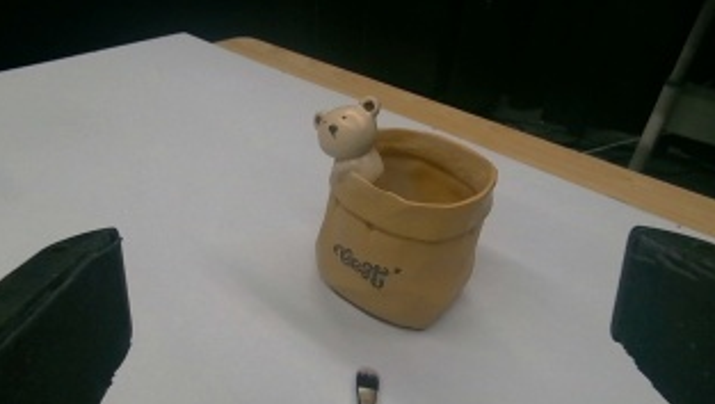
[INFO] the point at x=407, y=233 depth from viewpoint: 9 inches
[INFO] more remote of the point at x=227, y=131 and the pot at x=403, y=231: the point at x=227, y=131
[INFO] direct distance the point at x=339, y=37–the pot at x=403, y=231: 58 inches
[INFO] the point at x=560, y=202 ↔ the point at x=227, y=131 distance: 11 inches
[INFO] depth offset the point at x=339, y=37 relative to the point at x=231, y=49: 36 inches
